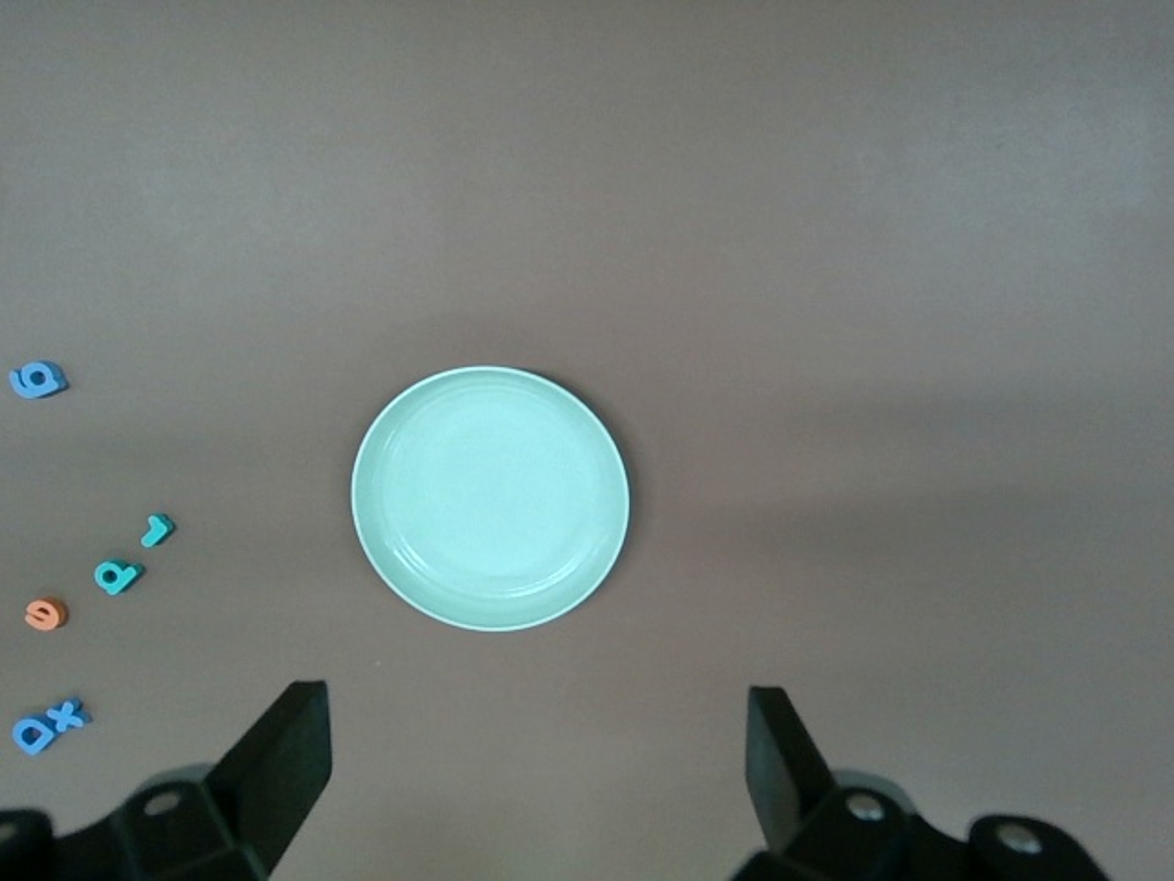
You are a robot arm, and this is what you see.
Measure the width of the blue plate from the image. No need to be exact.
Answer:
20 cm.
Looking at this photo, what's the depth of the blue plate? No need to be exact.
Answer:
53 cm.
